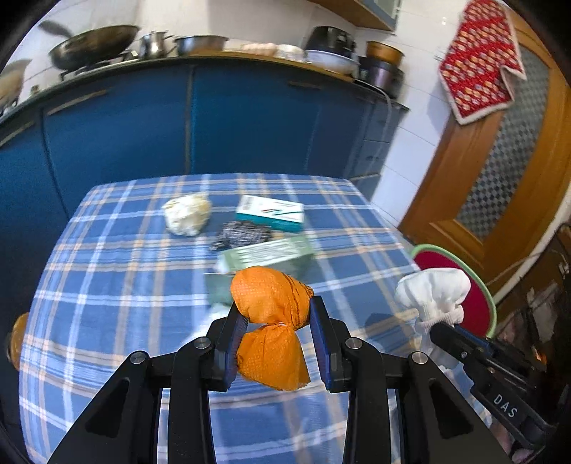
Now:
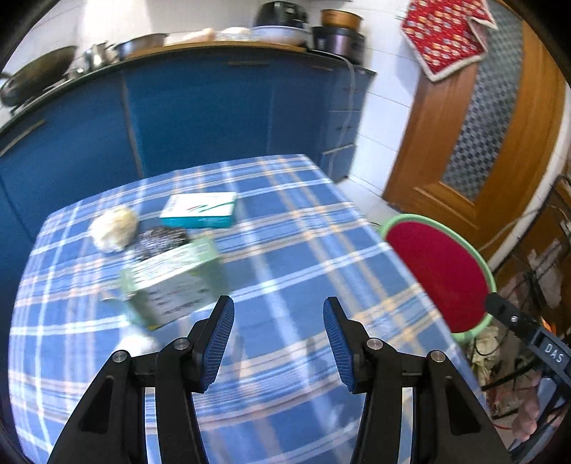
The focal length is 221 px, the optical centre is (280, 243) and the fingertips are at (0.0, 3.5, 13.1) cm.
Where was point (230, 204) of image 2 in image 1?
[300, 213]
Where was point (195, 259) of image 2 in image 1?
[296, 251]
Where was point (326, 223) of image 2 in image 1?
[373, 242]
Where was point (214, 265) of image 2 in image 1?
[307, 259]
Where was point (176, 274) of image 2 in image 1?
[280, 261]
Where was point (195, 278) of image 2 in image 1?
[292, 267]
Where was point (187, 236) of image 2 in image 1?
[270, 232]
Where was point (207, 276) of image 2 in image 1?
[299, 267]
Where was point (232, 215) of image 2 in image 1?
[301, 223]
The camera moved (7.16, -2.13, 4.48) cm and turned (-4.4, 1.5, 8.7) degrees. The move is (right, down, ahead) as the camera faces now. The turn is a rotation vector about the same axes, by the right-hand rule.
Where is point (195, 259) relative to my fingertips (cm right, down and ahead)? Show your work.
In image 1: (296, 251)
Lens distortion: small
Without the rotation = (296, 251) rotated by (4.4, -1.5, -8.7) degrees = (290, 232)
Shift in x = 290 - 195 = 95 px
Pixels from centre = 290 - 280 = 10 px
Depth = (focal length × move right - pixels from centre × move ahead) / shift = (221 × 7.16 - 10 × 4.48) / 95 = (1582.36 - 44.8) / 95 = 1537.56 / 95 = 16.2 cm
Right of the camera ≈ -6.6 cm
Down from the camera ≈ 1.2 cm
Offset = (right, down, depth) - fingertips = (-6.6, 1.2, 16.2) - (0.0, 3.5, 13.1) = (-6.6, -2.3, 3.1) cm
Would the fingertips close on that exact spot? no
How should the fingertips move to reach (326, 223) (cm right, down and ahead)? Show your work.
In image 1: (373, 242)
Lens distortion: too large to triangulate
Depth by eye ≈ 27.4 cm
Right of the camera ≈ 5.8 cm
Down from the camera ≈ -2.6 cm
Offset = (right, down, depth) - fingertips = (5.8, -2.6, 27.4) - (0.0, 3.5, 13.1) = (5.8, -6.1, 14.3) cm
Would the fingertips close on that exact spot? no
